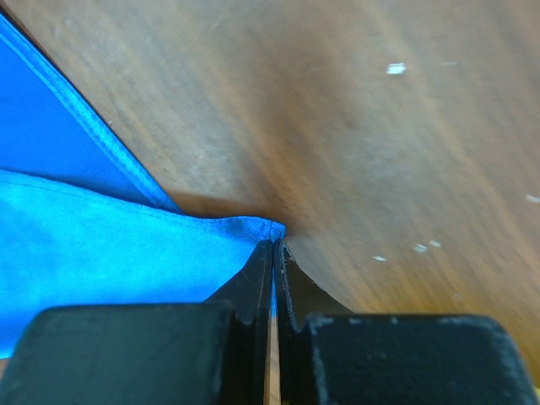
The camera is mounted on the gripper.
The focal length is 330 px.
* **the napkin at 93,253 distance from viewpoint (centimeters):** 16.3
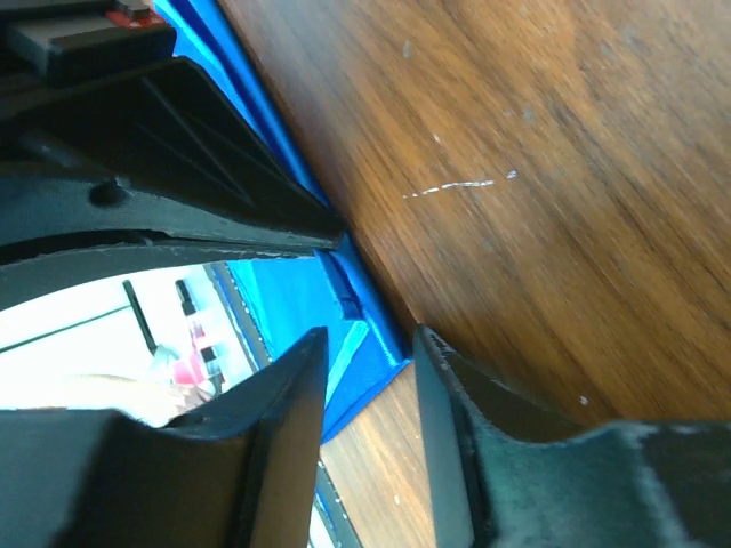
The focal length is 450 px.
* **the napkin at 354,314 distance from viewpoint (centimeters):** 16.4
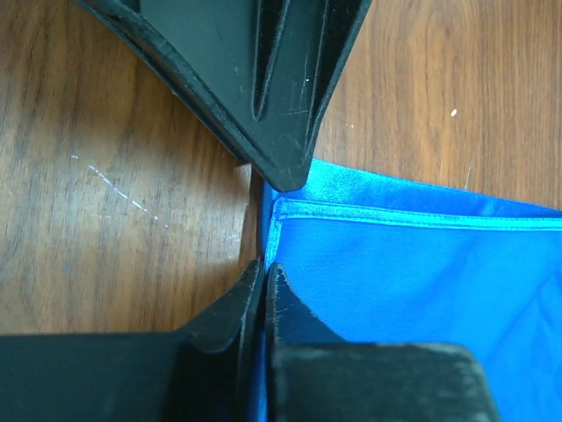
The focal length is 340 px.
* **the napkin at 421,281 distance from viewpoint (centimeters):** 18.5
